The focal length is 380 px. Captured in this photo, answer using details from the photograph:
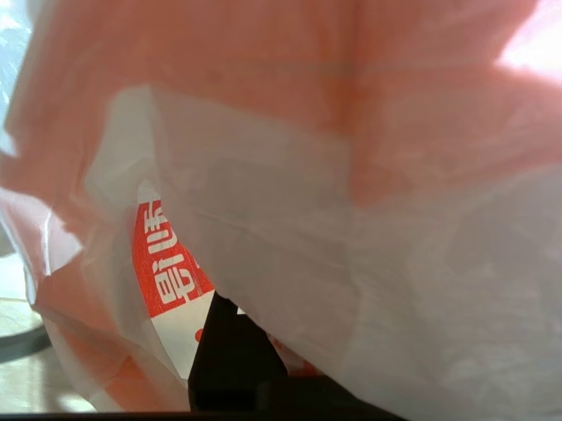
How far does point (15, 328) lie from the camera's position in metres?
0.331

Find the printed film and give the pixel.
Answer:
(291,193)

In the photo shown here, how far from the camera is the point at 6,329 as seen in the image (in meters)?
0.329

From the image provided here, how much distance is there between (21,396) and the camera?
35.8 cm

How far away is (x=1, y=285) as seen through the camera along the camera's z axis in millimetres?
317
